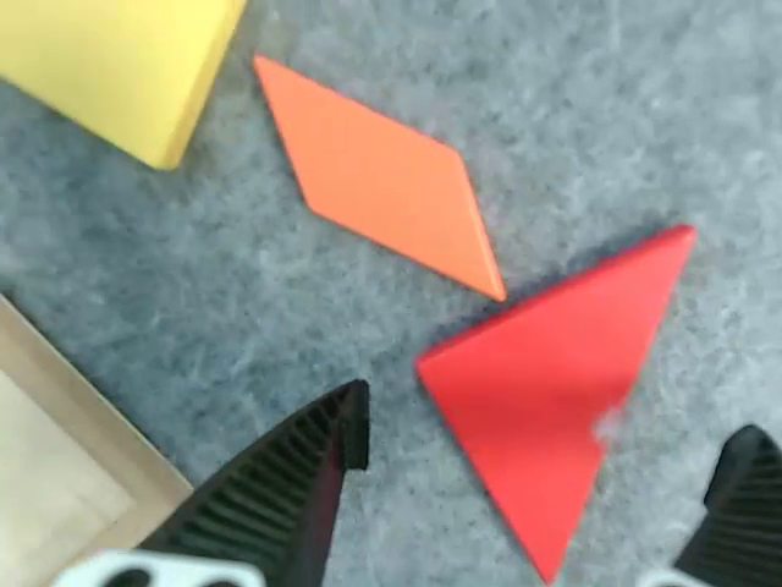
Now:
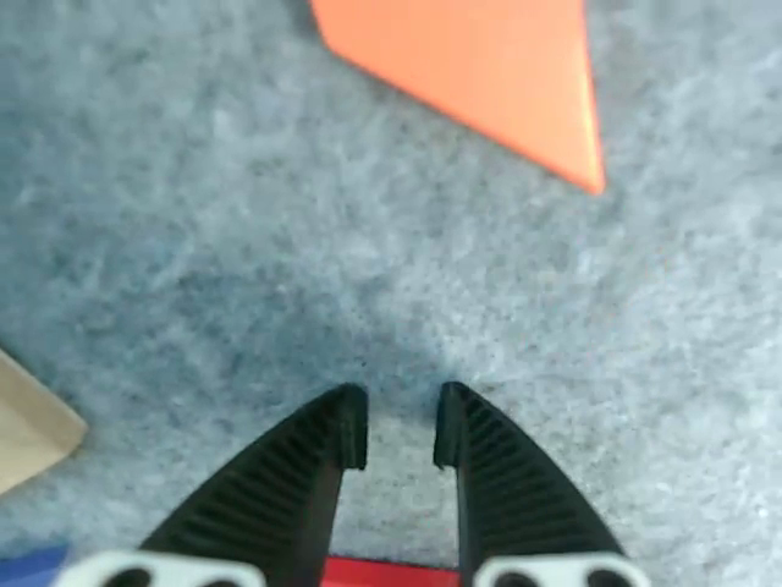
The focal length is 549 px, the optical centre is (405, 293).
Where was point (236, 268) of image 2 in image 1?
[286, 355]
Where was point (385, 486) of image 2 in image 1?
[423, 537]
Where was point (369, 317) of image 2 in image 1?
[384, 382]
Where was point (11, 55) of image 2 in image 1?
[145, 235]
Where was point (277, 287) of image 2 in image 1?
[313, 367]
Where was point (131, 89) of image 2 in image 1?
[213, 246]
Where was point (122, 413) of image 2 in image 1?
hidden
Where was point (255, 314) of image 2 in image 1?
[303, 389]
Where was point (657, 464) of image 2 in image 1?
[667, 506]
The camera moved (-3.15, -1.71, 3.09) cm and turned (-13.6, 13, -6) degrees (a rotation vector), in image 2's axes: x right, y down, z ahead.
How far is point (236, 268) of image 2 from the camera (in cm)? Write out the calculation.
Match in image 1: (286, 355)
Lens distortion: small
Corrected for the turn = (286, 355) rotated by (13.6, -13, 6) degrees = (146, 203)
Disparity in x = 146 - 236 = -90 px
Pixels from centre = 146 - 405 = -259 px
Depth = (focal length · move right - pixels from centre · move ahead) / disparity = (549 · (-3.15) - (-259) · 3.09) / (-90) = (-1729.35 - (-800.31)) / (-90) = -929.04 / (-90) = 10.3 cm
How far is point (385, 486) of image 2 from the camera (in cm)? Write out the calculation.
Match in image 1: (423, 537)
Lens distortion: small
Corrected for the turn = (423, 537) rotated by (13.6, -13, 6) degrees = (282, 391)
Disparity in x = 282 - 385 = -103 px
Pixels from centre = 282 - 405 = -123 px
Depth = (focal length · move right - pixels from centre · move ahead) / disparity = (549 · (-3.15) - (-123) · 3.09) / (-103) = (-1729.35 - (-380.07)) / (-103) = -1349.28 / (-103) = 13.1 cm
